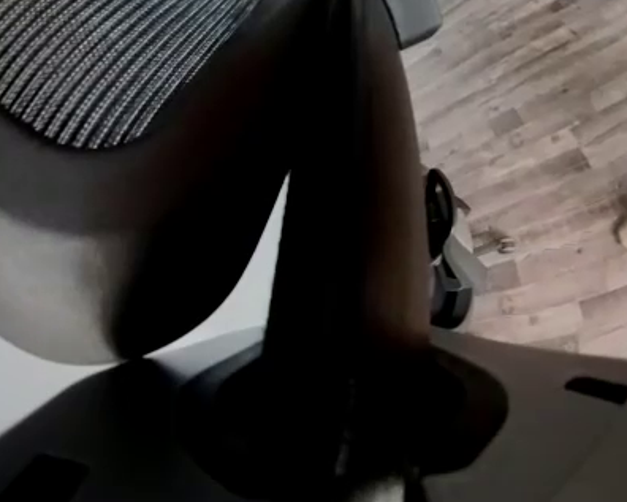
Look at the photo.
Q: Along the viewing direction, how far away is the point at <535, 333>?
1) 0.609 m
2) 1.079 m
A: 1
Q: is the point at <471, 0> closer than 2 m to the camera
1) Yes
2) No
A: 1
Q: Is the camera closer to the point at <455, 148> than to the point at <524, 203>?
1) Yes
2) No
A: 2
Q: I want to know how far the point at <535, 333> is from the point at <452, 124>.
1) 0.241 m
2) 0.943 m
3) 0.476 m
4) 0.122 m
A: 2
